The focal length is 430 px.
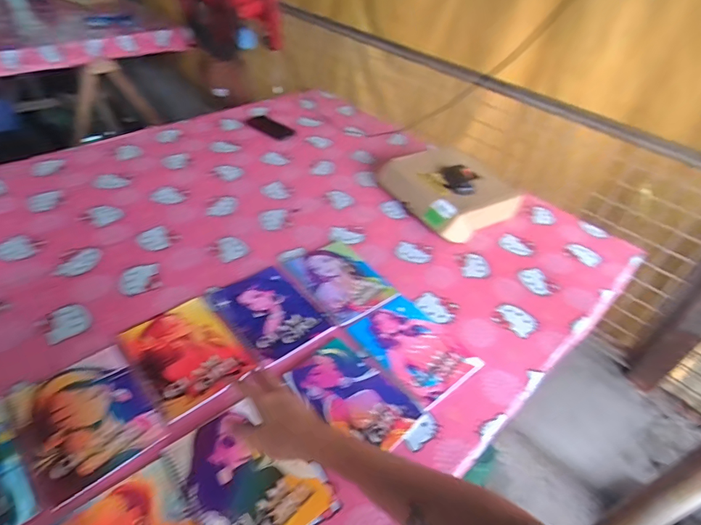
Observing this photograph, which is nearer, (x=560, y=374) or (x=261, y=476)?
(x=261, y=476)

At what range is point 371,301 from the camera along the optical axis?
0.830 meters

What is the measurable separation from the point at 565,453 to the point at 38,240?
1.750 m

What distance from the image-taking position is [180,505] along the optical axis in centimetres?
53.8

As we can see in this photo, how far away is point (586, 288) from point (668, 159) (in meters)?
0.406

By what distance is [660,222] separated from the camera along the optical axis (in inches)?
42.26

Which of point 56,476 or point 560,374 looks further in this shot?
point 560,374

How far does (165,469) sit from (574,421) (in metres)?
1.364

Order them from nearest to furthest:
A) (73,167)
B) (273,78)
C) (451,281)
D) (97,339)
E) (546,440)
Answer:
(97,339) < (451,281) < (73,167) < (546,440) < (273,78)

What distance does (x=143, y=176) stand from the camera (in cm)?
111.2

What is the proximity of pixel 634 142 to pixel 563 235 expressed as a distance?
264 mm

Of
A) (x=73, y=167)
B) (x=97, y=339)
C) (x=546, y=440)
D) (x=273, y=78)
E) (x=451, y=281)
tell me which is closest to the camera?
(x=97, y=339)

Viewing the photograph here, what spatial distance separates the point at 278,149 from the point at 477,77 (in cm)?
62.3

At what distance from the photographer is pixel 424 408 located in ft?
2.210

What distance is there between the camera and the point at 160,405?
0.633 meters

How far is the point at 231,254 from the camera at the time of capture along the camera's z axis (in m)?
0.914

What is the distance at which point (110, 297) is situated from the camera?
0.797m

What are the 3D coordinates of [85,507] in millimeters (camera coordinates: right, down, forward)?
(-324, 300, 522)

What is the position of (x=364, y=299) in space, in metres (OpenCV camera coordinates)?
(0.028, 0.072, 0.836)

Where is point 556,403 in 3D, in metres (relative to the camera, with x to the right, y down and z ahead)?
(0.709, 0.486, 1.471)

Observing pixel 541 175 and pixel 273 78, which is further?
pixel 273 78

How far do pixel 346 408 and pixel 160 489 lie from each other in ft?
0.884

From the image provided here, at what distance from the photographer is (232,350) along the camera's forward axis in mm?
717
